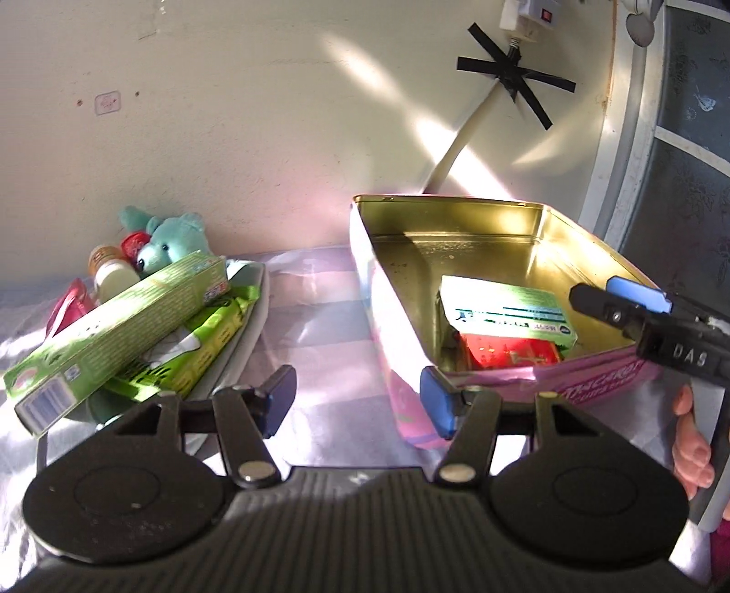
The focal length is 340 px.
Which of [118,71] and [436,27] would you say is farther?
[436,27]

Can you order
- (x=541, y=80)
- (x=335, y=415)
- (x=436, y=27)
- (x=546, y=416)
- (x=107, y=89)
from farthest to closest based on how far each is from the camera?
(x=541, y=80) > (x=436, y=27) > (x=107, y=89) > (x=335, y=415) > (x=546, y=416)

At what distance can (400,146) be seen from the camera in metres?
0.394

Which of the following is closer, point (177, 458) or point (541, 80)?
point (177, 458)

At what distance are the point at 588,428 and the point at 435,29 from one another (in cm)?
42.8

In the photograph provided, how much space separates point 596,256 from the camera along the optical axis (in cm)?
36.0

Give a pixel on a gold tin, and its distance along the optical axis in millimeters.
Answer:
[447,199], 433 millimeters

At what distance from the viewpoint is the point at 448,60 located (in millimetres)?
339

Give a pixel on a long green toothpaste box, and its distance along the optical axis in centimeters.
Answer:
(122, 329), 18.3 centimeters

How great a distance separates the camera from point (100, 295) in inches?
10.68

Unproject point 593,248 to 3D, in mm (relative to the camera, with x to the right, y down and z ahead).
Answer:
(310, -59, 363)

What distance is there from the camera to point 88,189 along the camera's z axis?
30.2cm

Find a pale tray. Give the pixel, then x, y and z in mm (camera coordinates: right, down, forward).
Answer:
(253, 314), at (-83, 17, 270)

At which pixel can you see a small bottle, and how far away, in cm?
(109,273), 27.6 cm

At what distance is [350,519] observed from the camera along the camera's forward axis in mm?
49

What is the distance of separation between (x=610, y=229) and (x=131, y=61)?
79.9 centimetres

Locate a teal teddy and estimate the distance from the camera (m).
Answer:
(168, 241), 0.319 m

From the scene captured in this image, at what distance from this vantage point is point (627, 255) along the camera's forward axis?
509 mm

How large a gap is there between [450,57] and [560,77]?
0.208 meters

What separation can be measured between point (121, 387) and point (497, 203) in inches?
18.98

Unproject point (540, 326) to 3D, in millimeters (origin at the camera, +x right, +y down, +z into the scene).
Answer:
(161, 28, 266)

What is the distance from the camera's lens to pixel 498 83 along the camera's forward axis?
1.206 ft

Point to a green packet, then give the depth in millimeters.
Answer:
[200,346], 210 millimeters
